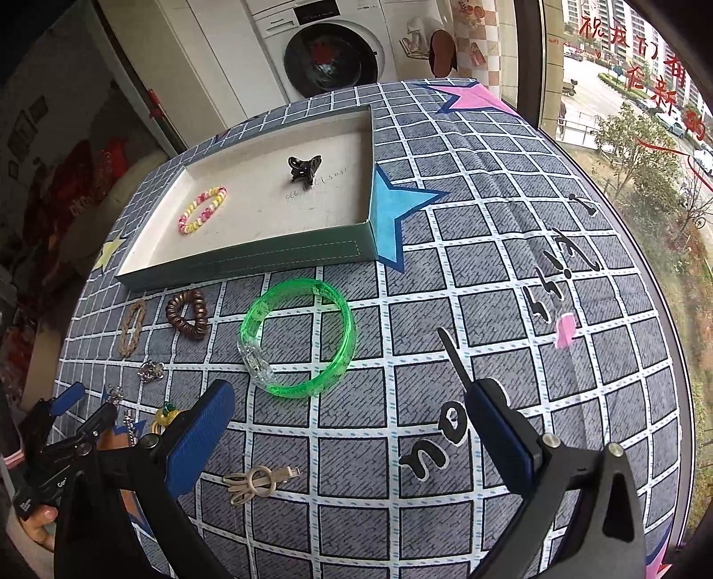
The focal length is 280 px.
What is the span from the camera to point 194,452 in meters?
0.07

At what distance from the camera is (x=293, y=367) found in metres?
0.16

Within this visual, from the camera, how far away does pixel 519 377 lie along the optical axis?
124 millimetres

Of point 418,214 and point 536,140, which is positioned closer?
point 418,214

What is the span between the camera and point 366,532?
0.10 metres

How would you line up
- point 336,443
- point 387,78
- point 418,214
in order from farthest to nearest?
1. point 387,78
2. point 418,214
3. point 336,443

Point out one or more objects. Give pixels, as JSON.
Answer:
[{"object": "green bangle", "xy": [297, 337]}]

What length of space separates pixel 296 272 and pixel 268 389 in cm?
8.7

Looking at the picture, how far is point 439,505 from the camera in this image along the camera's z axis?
104 mm

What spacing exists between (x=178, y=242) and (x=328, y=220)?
0.19 m

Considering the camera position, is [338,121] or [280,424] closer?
[280,424]

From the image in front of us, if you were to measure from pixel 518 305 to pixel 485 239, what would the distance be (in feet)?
0.18

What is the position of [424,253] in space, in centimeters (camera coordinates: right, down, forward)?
(5.1, -3.4, 17.6)

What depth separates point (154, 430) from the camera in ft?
0.51

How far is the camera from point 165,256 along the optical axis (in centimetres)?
26.0

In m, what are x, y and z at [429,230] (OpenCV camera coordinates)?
(0.058, -0.053, 0.185)

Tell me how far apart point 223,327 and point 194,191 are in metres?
0.26

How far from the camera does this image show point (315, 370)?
15.6 centimetres
